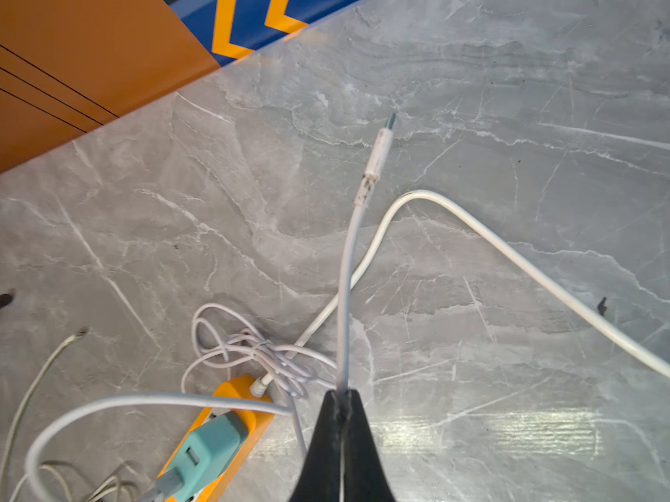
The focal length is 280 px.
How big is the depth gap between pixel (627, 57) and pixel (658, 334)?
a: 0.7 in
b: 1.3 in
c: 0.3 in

b

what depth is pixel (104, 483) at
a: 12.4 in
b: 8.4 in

a

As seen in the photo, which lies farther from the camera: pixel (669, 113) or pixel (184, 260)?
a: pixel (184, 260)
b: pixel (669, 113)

a

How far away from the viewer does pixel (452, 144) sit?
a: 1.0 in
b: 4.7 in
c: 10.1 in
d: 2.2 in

c

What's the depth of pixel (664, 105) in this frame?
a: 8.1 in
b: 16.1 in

a

